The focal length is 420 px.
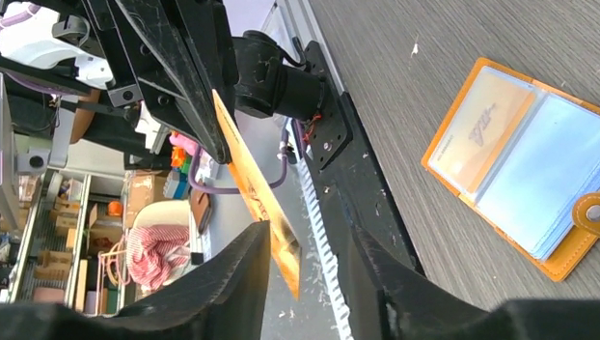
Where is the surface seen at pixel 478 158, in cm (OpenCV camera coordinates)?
(13.9, -0.8, 31.8)

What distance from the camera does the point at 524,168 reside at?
0.283 metres

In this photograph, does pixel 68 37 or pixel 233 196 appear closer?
pixel 68 37

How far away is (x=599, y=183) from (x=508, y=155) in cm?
6.4

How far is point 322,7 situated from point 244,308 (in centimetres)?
59.6

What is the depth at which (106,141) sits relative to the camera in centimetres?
159.5

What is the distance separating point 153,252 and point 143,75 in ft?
5.311

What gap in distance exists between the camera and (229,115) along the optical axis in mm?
192

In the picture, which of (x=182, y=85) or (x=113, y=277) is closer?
(x=182, y=85)

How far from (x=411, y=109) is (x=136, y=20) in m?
0.281

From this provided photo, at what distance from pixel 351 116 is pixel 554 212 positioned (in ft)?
0.891

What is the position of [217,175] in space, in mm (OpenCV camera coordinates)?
(-172, 12, 880)

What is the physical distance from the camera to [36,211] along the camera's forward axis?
3785 millimetres

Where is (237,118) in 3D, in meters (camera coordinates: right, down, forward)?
(-0.122, -0.101, 0.833)

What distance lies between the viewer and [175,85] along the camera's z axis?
223mm

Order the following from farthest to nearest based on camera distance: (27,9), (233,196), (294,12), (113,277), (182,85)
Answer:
1. (113,277)
2. (233,196)
3. (294,12)
4. (27,9)
5. (182,85)

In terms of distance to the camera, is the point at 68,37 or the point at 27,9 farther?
the point at 27,9

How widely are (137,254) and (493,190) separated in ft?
5.394

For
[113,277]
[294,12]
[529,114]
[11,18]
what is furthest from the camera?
[113,277]

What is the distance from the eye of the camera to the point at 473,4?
36.6 cm

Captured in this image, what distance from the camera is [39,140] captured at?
0.811 metres

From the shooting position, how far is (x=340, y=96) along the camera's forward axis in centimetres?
52.0

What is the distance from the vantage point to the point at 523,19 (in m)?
0.319
